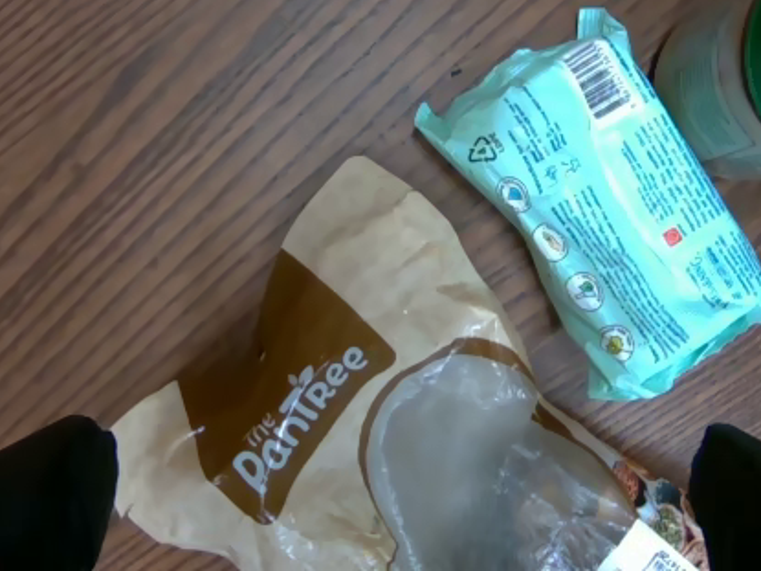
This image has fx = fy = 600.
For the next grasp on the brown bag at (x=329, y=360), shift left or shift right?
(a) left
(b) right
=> (a)
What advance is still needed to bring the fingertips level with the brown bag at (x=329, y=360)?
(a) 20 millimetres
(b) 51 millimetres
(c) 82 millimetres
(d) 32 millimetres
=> (c)
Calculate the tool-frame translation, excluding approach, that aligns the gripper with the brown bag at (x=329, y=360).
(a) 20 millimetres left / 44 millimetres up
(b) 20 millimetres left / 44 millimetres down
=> (b)
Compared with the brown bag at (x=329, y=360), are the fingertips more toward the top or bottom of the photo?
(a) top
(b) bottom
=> (b)
